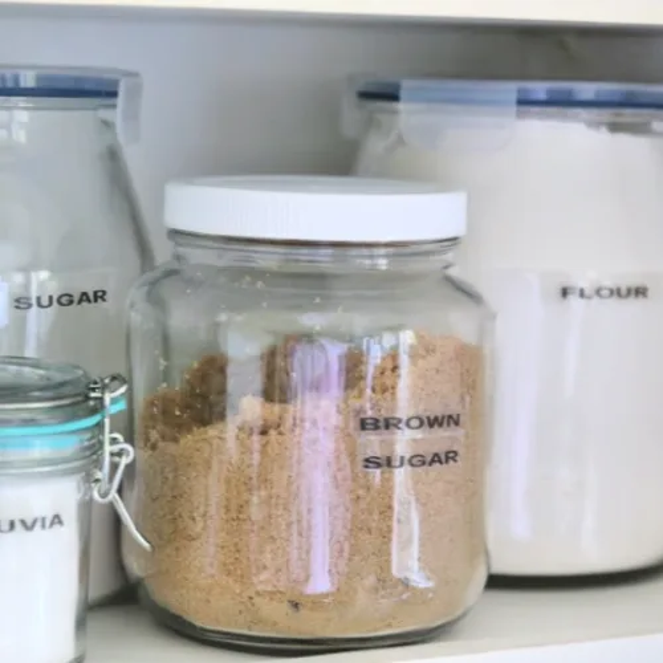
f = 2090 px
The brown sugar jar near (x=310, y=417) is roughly 13.3 centimetres across.
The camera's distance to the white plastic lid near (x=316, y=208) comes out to 76.9 centimetres.
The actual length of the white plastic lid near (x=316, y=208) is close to 11.1 centimetres.
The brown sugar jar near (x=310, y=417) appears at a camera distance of 77.9 centimetres.
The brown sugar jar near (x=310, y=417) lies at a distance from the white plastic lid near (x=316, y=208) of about 7.8 centimetres.
